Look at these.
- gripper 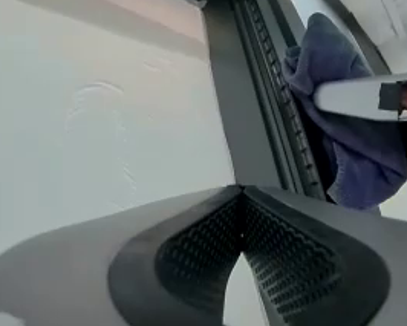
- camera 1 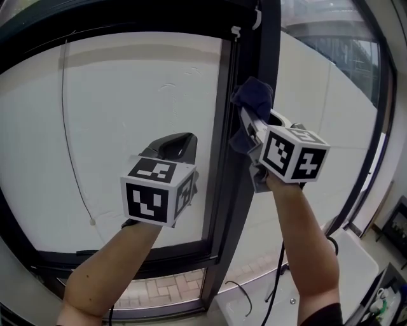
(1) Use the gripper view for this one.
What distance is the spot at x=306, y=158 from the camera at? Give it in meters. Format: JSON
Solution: {"result_m": 0.191}
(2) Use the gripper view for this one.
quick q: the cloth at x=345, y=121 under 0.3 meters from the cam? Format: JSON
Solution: {"result": true}
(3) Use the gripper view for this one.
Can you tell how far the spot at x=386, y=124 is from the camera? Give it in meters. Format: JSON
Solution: {"result_m": 0.143}
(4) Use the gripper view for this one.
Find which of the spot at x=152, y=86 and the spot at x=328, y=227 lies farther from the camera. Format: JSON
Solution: {"result": "spot at x=152, y=86"}
